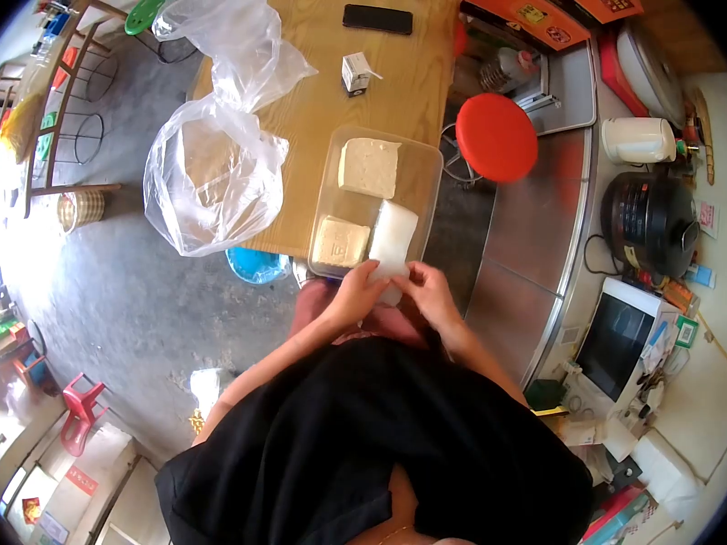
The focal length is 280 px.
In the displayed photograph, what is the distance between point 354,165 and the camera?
484 millimetres

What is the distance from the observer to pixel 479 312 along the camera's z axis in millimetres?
1193

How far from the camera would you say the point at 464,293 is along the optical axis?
1495 mm

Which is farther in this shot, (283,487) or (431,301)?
(431,301)

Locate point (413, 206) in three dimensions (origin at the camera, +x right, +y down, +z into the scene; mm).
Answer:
(107, -141, 581)

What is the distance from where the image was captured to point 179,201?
0.441 meters

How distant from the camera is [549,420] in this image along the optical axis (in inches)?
23.25

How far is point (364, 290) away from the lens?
1.377ft

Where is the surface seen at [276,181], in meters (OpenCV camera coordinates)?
(-0.130, -0.138, 0.391)

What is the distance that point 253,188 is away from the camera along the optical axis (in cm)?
44.7

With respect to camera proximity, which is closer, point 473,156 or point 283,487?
point 283,487

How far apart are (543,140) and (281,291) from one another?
1388 mm

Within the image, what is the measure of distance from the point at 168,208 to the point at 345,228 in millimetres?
330

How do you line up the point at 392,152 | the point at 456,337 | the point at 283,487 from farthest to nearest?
1. the point at 392,152
2. the point at 456,337
3. the point at 283,487

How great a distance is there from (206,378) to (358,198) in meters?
1.374

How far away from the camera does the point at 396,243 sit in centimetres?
51.8

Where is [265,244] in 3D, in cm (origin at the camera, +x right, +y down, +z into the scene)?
(-21.8, -6.3, 59.8)

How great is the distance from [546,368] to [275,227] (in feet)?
2.878

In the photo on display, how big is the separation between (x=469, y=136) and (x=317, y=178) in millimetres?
535

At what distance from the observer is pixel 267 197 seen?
0.419 metres

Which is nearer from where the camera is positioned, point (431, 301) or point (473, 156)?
point (431, 301)

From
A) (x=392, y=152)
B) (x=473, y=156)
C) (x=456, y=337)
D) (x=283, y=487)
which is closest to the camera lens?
(x=283, y=487)

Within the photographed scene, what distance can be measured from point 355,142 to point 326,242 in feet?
0.663
